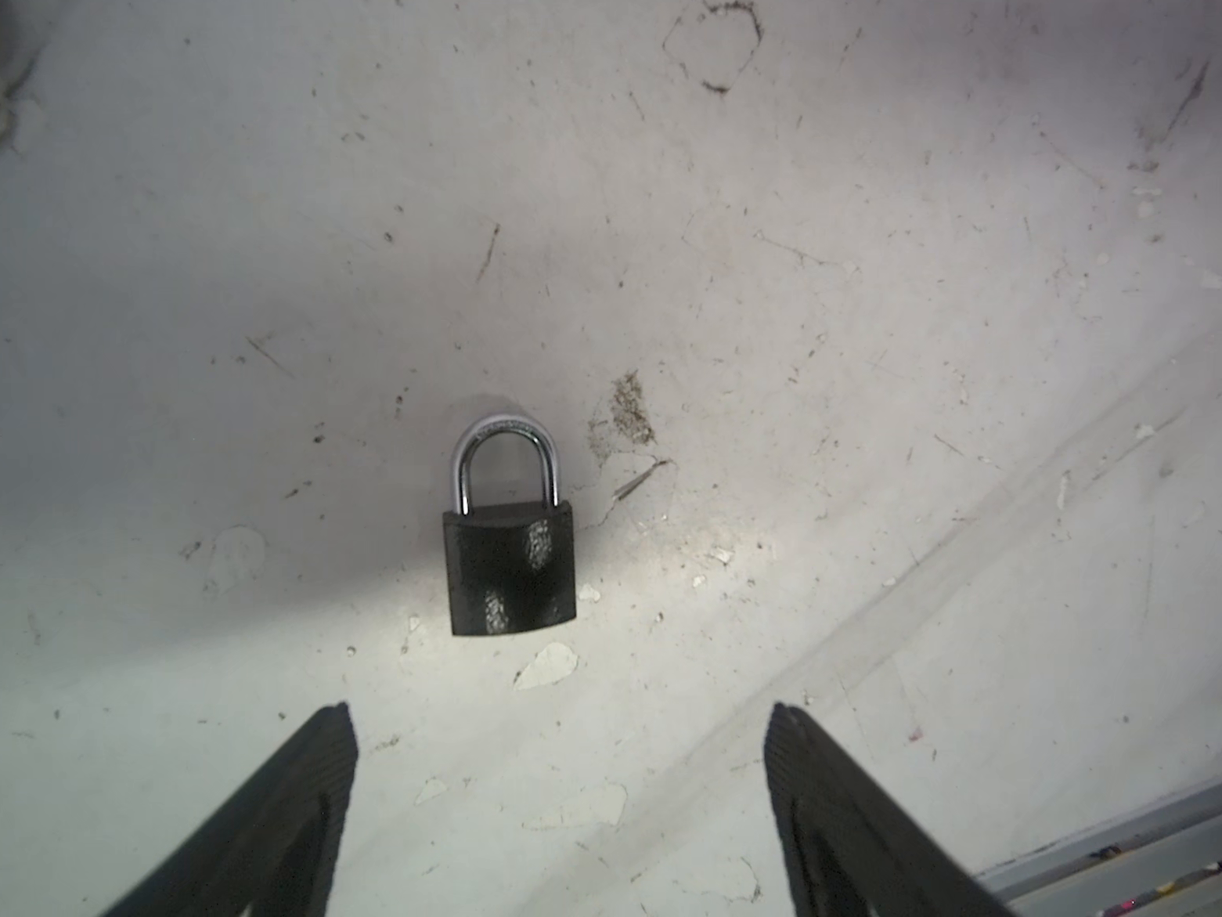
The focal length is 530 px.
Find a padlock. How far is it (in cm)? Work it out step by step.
Pixel: (508, 546)
Opposite edges: (443, 529), (572, 518)
Size in pixels = √((572 - 443)² + (529 - 518)²) = 129 px
Actual size ≈ 3.1 cm
Depth = focal length × actual size / size in pixels = 530 × 3.1 / 129 = 12.7 cm
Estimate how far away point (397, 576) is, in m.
0.136
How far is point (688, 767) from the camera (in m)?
0.161
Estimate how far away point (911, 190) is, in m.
0.142
